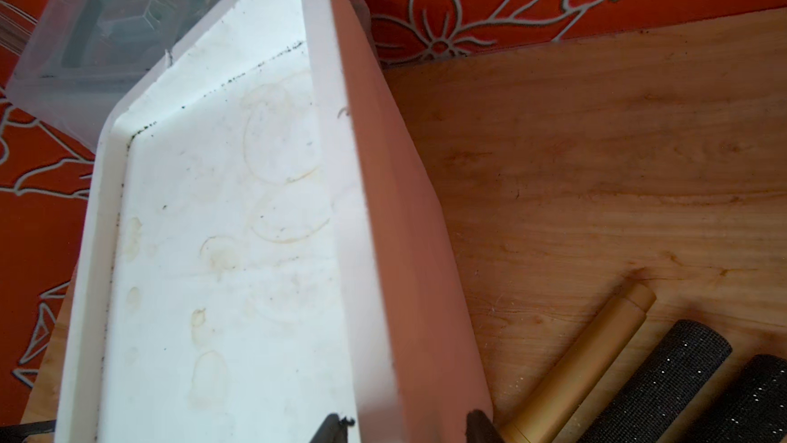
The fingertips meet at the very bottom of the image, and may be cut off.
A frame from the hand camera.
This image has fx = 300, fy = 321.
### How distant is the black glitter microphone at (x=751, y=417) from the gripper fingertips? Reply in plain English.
The gap between the jaw tips and the black glitter microphone at (x=751, y=417) is about 32.0 cm.

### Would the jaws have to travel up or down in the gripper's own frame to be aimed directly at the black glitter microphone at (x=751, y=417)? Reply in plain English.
In the tool frame, pointing straight at the black glitter microphone at (x=751, y=417) requires the gripper to move down.

